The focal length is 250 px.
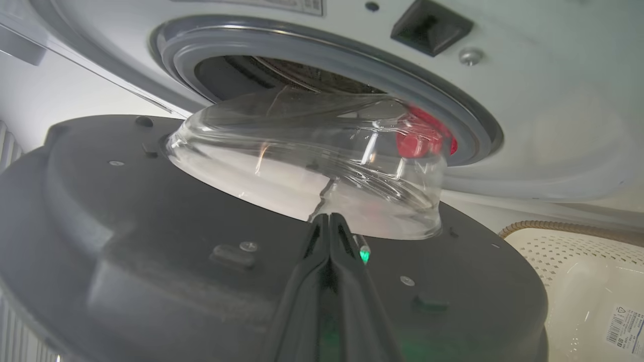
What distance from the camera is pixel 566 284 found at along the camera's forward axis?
1.080 ft

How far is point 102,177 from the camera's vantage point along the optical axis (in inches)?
4.90

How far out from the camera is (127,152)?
0.158 m

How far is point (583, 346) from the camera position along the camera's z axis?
0.328 m

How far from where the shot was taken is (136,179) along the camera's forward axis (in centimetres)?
13.1

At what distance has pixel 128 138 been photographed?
0.178 meters

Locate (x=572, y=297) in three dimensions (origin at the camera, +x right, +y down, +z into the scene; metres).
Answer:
(0.363, 0.168, 0.331)

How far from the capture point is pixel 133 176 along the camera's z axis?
0.133 m

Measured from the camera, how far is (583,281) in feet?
1.059
